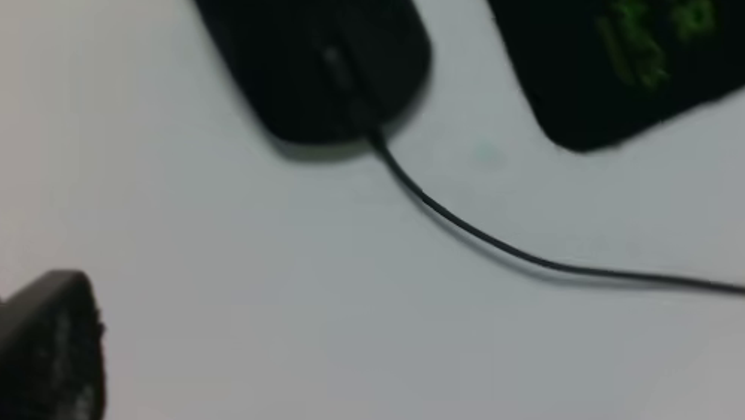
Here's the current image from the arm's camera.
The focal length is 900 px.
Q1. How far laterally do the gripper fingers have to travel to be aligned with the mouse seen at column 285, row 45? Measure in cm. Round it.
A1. 4 centimetres to the left

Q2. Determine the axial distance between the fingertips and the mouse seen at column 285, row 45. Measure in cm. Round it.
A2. Approx. 15 centimetres

